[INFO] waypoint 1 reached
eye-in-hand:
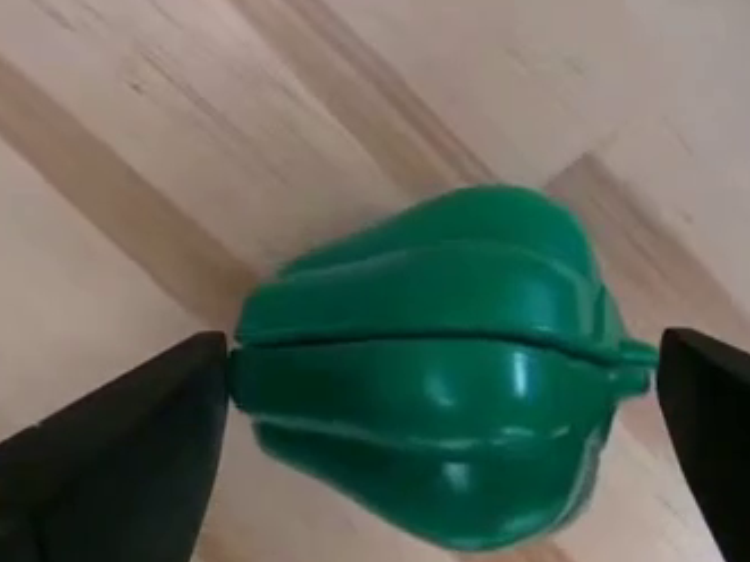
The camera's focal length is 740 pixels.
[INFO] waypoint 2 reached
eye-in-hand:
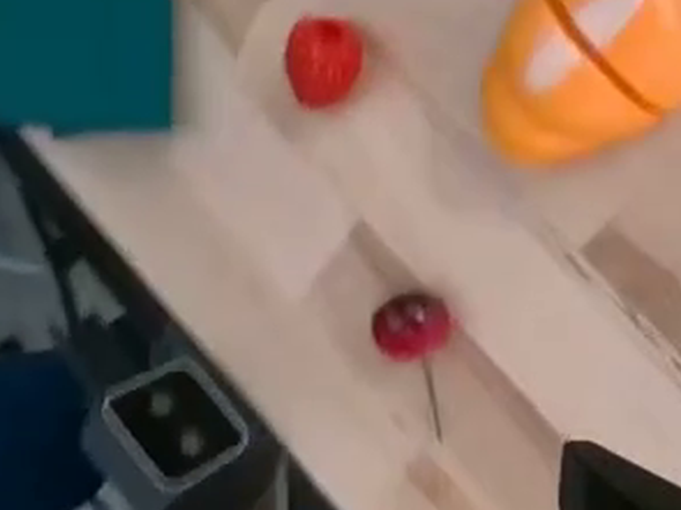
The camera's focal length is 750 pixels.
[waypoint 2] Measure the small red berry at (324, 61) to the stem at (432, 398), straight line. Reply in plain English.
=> Straight-line distance, the small red berry at (324, 61) to the stem at (432, 398): 0.109 m.
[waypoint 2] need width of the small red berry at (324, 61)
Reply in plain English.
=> Side to side, the width of the small red berry at (324, 61) is about 0.022 m.
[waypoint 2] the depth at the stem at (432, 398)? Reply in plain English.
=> Judging by eye, the stem at (432, 398) is 0.246 m from the camera.
